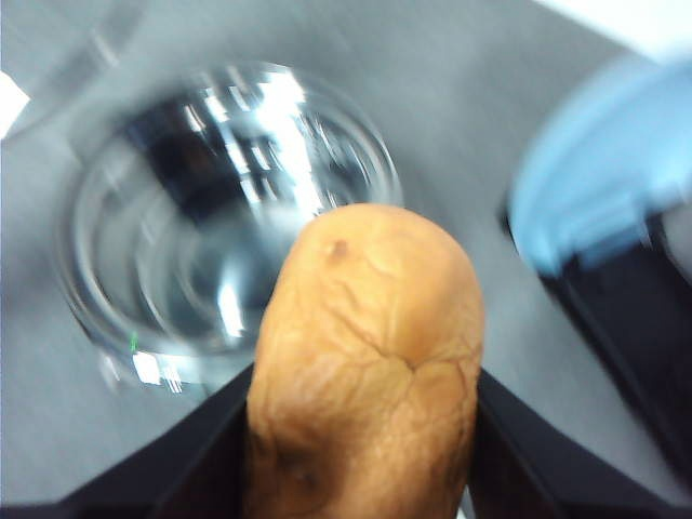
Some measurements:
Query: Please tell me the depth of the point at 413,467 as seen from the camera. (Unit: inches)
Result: Approximately 3.1 in.
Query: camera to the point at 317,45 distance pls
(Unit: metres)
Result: It's roughly 0.578 m from the lens.
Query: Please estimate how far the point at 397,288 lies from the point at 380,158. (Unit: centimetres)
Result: About 28.1 cm apart.
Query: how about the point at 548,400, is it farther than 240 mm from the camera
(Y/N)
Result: Y
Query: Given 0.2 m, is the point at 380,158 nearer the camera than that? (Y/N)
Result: N
